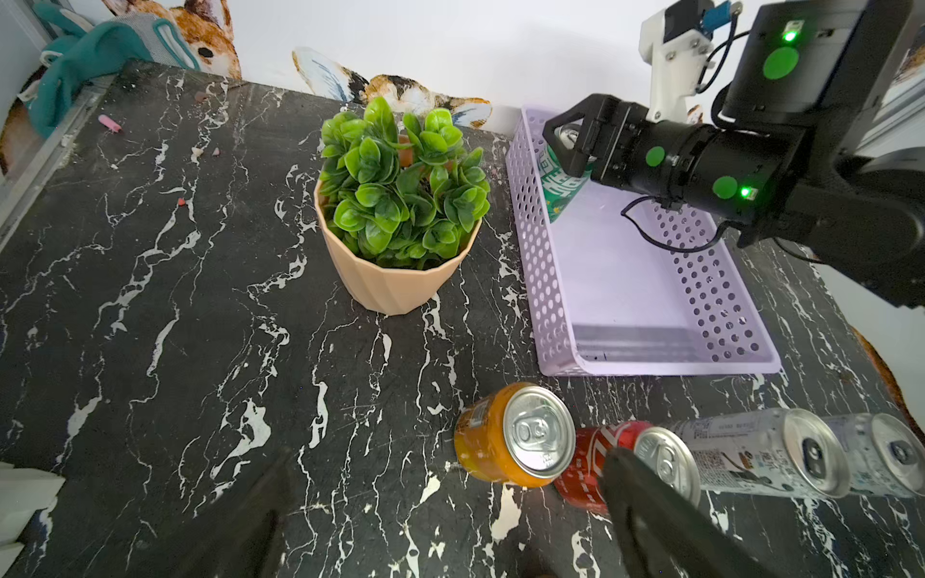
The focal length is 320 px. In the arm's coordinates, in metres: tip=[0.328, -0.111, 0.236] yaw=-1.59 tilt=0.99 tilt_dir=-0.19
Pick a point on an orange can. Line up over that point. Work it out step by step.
Orange can: pixel (515, 432)
Spot straight below the gripper: (385, 469)
Error right in the picture ~ 0.075 m
Error up in the picture ~ 0.020 m
Picture right, in the arm's axes = (cos(yaw), sin(yaw)) = (cos(-1.59), sin(-1.59)) = (-0.019, -1.000)
Picture up, in the arm's axes = (-sin(yaw), cos(yaw)) = (1.000, -0.019)
Move = error right * picture right + error up * picture up = 0.075 * (-0.019, -1.000) + 0.020 * (1.000, -0.019) = (0.019, -0.075) m
Goal = tip + move = (0.328, -0.111) + (0.019, -0.075) = (0.347, -0.186) m
Length of the move = sqrt(0.019**2 + (-0.075)**2) = 0.077 m
Lined up before moving (within 0.02 m)? 0.077 >= 0.02, so no
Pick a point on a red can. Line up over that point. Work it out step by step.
Red can: pixel (576, 484)
Spot straight below the gripper: (385, 469)
Error right in the picture ~ 0.159 m
Error up in the picture ~ -0.011 m
Picture right, in the arm's axes = (cos(yaw), sin(yaw)) = (cos(-1.59), sin(-1.59)) = (-0.019, -1.000)
Picture up, in the arm's axes = (-sin(yaw), cos(yaw)) = (1.000, -0.019)
Move = error right * picture right + error up * picture up = 0.159 * (-0.019, -1.000) + (-0.011) * (1.000, -0.019) = (-0.014, -0.159) m
Goal = tip + move = (0.328, -0.111) + (-0.014, -0.159) = (0.314, -0.270) m
Length of the move = sqrt((-0.014)**2 + (-0.159)**2) = 0.160 m
Lined up before moving (within 0.02 m)? 0.160 >= 0.02, so no
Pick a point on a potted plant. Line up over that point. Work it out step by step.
Potted plant: pixel (403, 189)
Spot straight below the gripper: (385, 469)
Error right in the picture ~ -0.017 m, after correcting for the viewing angle (in raw pixels, the point is right of the landing spot)
Error up in the picture ~ 0.170 m
Picture right, in the arm's axes = (cos(yaw), sin(yaw)) = (cos(-1.59), sin(-1.59)) = (-0.019, -1.000)
Picture up, in the arm's axes = (-sin(yaw), cos(yaw)) = (1.000, -0.019)
Move = error right * picture right + error up * picture up = -0.017 * (-0.019, -1.000) + 0.170 * (1.000, -0.019) = (0.170, 0.014) m
Goal = tip + move = (0.328, -0.111) + (0.170, 0.014) = (0.498, -0.097) m
Length of the move = sqrt(0.170**2 + 0.014**2) = 0.171 m
Lined up before moving (within 0.02 m)? 0.171 >= 0.02, so no
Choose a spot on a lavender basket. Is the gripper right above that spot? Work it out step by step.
Lavender basket: pixel (634, 309)
Spot straight below the gripper: (385, 469)
Error right in the picture ~ 0.312 m
Error up in the picture ~ 0.178 m
Picture right, in the arm's axes = (cos(yaw), sin(yaw)) = (cos(-1.59), sin(-1.59)) = (-0.019, -1.000)
Picture up, in the arm's axes = (-sin(yaw), cos(yaw)) = (1.000, -0.019)
Move = error right * picture right + error up * picture up = 0.312 * (-0.019, -1.000) + 0.178 * (1.000, -0.019) = (0.172, -0.315) m
Goal = tip + move = (0.328, -0.111) + (0.172, -0.315) = (0.500, -0.426) m
Length of the move = sqrt(0.172**2 + (-0.315)**2) = 0.359 m
Lined up (within 0.02 m)? 0.359 >= 0.02, so no
